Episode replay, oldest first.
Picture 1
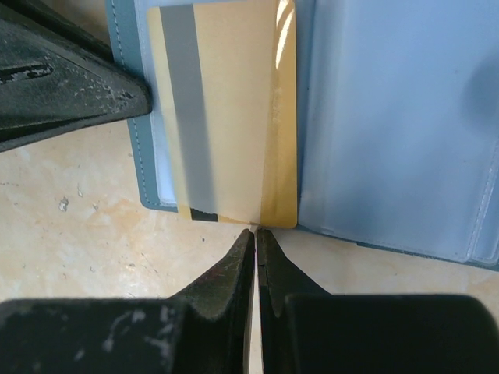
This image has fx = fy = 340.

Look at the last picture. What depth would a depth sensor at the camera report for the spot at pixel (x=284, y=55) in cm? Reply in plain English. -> The camera's distance to the spot at pixel (x=284, y=55) comes out to 11.4 cm.
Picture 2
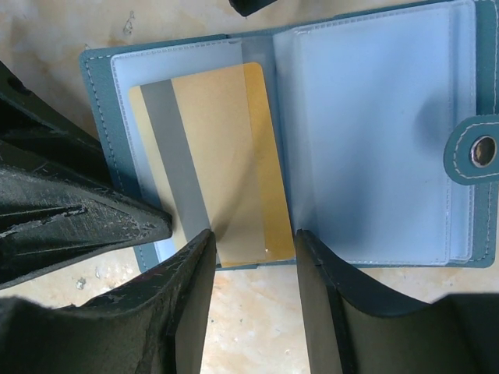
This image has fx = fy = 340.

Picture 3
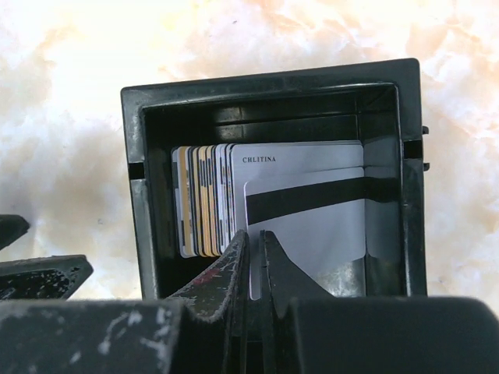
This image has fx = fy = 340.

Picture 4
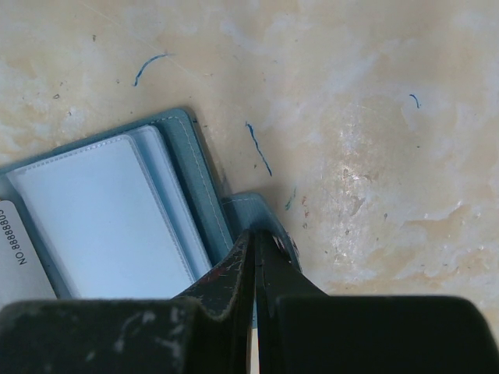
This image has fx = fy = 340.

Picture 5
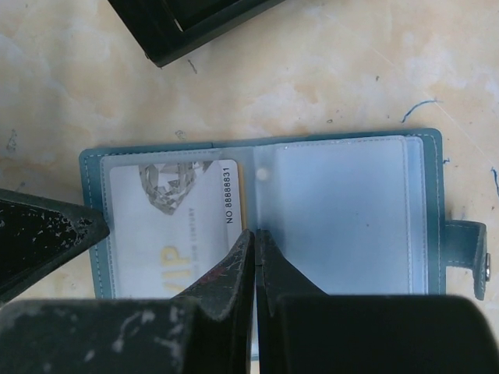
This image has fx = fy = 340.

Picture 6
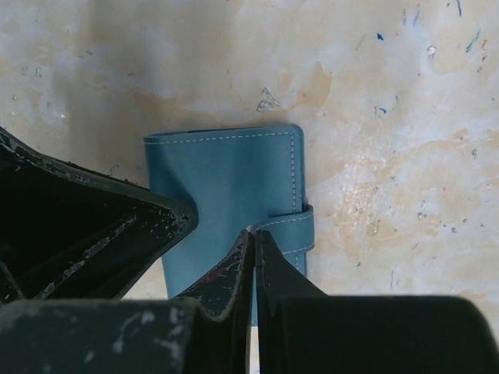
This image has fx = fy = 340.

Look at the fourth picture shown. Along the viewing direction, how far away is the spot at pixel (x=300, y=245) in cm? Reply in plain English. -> The spot at pixel (x=300, y=245) has a depth from the camera of 15.2 cm.
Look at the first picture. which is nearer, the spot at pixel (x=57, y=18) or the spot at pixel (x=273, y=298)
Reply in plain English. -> When the spot at pixel (x=57, y=18) and the spot at pixel (x=273, y=298) are compared by distance to the camera, the closer is the spot at pixel (x=273, y=298).
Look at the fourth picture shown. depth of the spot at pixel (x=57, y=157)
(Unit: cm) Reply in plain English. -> The distance between the lens and the spot at pixel (x=57, y=157) is 14.3 cm.
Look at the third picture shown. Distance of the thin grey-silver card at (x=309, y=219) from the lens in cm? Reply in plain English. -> The range from the camera to the thin grey-silver card at (x=309, y=219) is 15.7 cm.
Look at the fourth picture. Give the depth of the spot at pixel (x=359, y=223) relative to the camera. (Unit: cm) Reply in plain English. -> The distance between the lens and the spot at pixel (x=359, y=223) is 14.8 cm.
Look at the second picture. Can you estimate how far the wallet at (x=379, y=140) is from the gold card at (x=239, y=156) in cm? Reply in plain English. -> The wallet at (x=379, y=140) lies at a distance from the gold card at (x=239, y=156) of about 5.6 cm.
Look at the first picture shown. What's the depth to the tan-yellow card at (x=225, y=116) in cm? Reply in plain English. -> Judging by eye, the tan-yellow card at (x=225, y=116) is 12.9 cm from the camera.
